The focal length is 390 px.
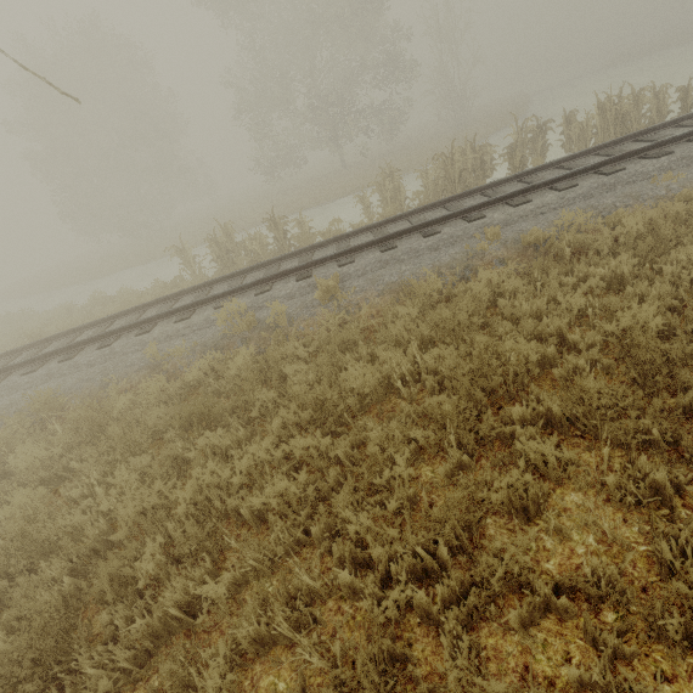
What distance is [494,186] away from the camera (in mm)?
9769

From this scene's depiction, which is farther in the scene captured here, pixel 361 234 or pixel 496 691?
pixel 361 234

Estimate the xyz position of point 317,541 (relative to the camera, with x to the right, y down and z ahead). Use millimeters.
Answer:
(-253, 1786, 3610)

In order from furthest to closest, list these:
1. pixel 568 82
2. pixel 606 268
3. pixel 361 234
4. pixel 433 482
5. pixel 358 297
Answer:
pixel 568 82 > pixel 361 234 > pixel 358 297 > pixel 606 268 > pixel 433 482

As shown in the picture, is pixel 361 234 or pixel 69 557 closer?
pixel 69 557

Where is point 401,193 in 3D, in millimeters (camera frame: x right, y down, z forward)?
(1923, -5232, 13166)

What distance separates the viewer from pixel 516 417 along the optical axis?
3.89 metres

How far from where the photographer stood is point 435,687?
8.11 feet

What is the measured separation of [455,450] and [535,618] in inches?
57.6

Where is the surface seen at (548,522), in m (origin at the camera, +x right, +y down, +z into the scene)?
(1.68, 1.45, 3.17)

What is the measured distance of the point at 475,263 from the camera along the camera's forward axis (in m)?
7.01

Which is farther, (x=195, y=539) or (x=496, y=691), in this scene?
(x=195, y=539)

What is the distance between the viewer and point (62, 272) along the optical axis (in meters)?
32.1

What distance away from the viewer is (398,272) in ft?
24.8

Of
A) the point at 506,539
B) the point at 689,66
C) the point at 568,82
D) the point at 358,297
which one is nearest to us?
the point at 506,539

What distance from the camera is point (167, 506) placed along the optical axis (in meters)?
4.58

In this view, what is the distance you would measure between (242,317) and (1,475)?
15.7 ft

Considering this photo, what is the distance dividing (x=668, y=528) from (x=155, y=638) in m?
4.20

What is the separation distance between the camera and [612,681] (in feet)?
7.01

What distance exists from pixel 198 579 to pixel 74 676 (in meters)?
1.08
